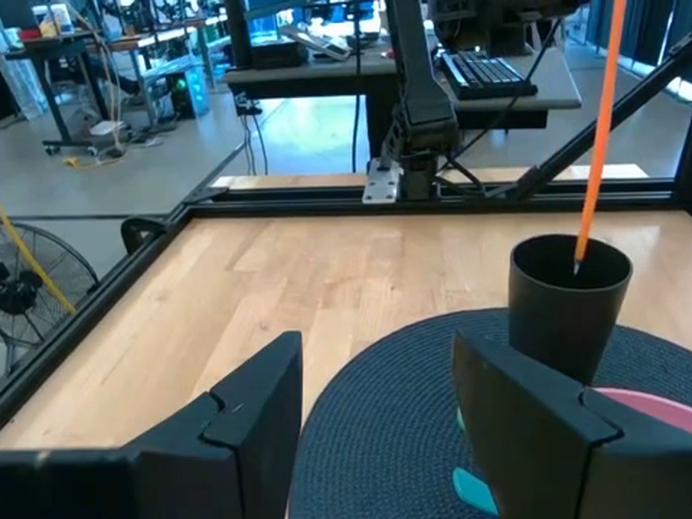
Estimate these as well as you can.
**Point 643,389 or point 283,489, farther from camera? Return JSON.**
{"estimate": "point 643,389"}

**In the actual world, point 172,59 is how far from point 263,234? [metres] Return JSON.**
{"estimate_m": 4.920}

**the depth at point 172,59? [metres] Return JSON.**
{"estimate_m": 4.824}

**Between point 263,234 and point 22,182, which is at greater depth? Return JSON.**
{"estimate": "point 22,182"}

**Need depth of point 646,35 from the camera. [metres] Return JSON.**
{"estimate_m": 4.469}

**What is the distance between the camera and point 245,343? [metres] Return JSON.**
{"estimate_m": 0.481}

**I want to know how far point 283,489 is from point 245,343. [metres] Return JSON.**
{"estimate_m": 0.410}

